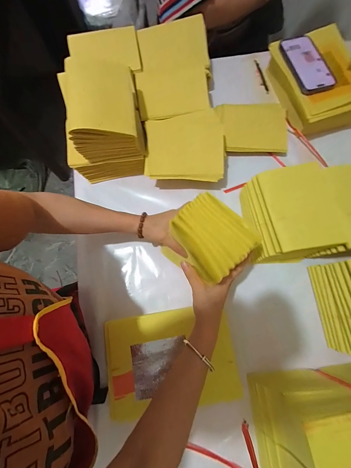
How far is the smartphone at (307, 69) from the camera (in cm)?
48.3
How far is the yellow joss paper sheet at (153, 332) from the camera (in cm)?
40.0
